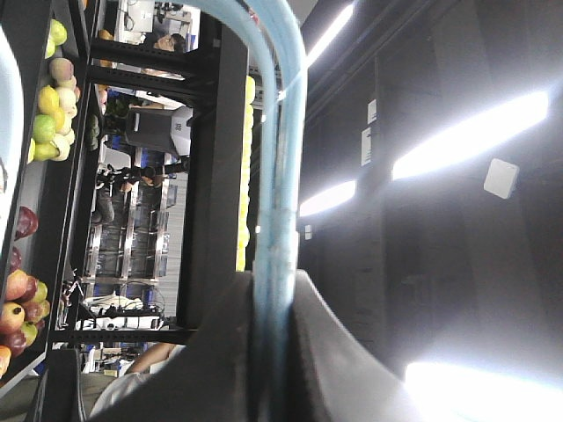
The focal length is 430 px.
What's the distance to the blue handle located at 279,176 from the camera position? -> about 4.2 inches
Work out how far point 255,366 is from the camera's viewpoint. -> about 4.0 inches
Tell me the distance between the camera and point 25,323. -> about 48.0 inches
Which lies at a shorter distance from the camera: point 294,398 or point 177,397? -> point 177,397
Could you estimate how far point 212,88 is from the camera? -> about 73.7 inches
Find the depth of point 215,187. -> about 57.4 inches
How far back from the lens is point 216,134? -> about 58.4 inches
